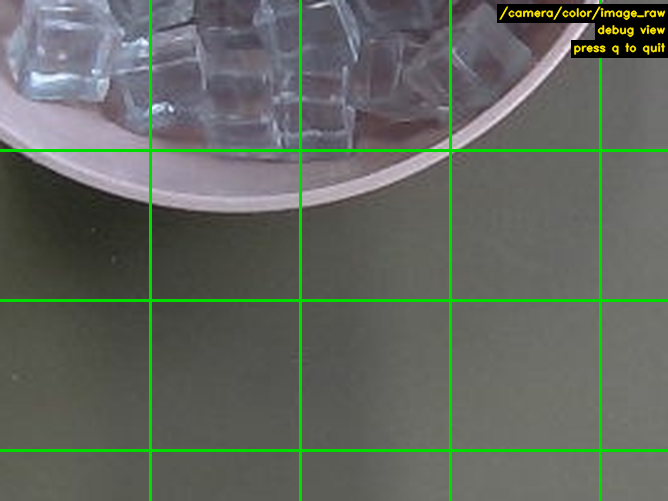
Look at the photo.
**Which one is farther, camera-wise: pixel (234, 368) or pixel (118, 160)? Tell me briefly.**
Pixel (234, 368) is the farther one.

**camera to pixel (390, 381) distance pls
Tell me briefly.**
Approximately 36.8 centimetres.

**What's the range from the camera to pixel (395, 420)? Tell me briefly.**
Maybe 36.8 centimetres.

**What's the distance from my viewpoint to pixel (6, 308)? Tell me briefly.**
The camera is 38.9 centimetres from pixel (6, 308).

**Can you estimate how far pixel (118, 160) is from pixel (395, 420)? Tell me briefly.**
Best guess: 12.6 centimetres.

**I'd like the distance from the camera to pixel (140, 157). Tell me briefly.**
The depth is 31.0 centimetres.

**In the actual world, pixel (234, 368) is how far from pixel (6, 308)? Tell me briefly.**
I get 7.6 centimetres.

